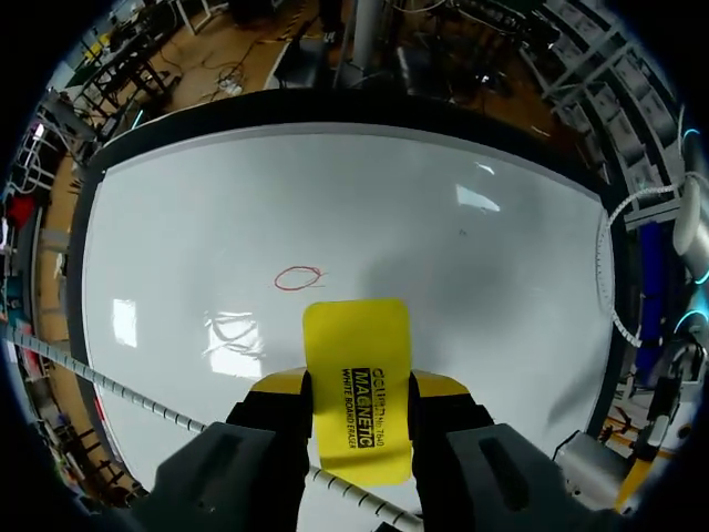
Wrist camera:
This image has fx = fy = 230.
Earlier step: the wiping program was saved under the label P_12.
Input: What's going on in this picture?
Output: Seen through a wide fisheye lens, a dark gripper is holding an object over a glossy white surface with a hand-drawn mark on it, in a cluttered workshop-like room.
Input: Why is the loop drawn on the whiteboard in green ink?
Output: The loop on the whiteboard is actually red, not green.
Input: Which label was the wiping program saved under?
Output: P_12
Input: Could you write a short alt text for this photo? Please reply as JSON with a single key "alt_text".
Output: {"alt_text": "A gripper holds a yellow eraser above a whiteboard with a small red scribble on it."}
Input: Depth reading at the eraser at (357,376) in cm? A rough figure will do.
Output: The depth is 9 cm.
